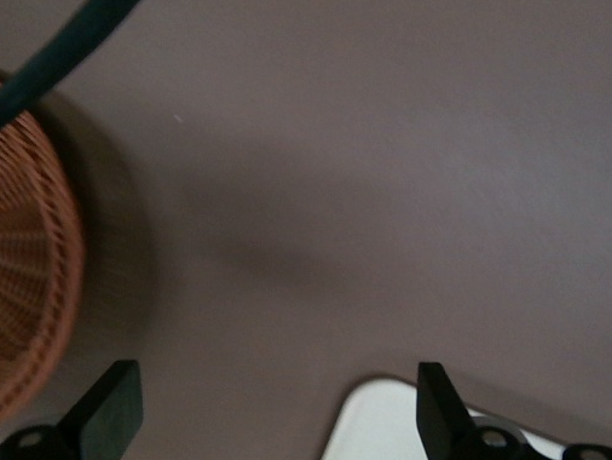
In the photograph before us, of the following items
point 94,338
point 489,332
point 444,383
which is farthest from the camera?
point 94,338

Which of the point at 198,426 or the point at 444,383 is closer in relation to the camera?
the point at 444,383

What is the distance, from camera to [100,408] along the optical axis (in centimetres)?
12.3

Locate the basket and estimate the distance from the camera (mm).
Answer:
[11, 283], 361 mm

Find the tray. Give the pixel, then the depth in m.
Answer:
[352, 453], 0.358 m

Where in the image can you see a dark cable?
(73,41)

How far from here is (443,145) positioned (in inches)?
12.62

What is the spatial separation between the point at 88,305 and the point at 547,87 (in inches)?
14.66

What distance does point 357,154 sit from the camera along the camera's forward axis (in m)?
0.33

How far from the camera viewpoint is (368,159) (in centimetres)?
32.9

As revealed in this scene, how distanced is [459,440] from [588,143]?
27.2cm

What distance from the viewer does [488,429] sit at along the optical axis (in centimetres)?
10.6

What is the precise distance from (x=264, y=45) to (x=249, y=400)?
0.27 meters

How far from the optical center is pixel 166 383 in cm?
37.5

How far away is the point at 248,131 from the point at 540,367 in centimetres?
26.9

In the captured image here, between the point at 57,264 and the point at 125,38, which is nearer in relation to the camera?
the point at 57,264

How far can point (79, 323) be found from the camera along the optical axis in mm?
377

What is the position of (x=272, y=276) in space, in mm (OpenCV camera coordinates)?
(-24, 34, 351)

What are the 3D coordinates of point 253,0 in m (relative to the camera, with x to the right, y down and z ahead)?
(-0.037, -0.161, 0.324)

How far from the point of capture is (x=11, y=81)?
175 millimetres
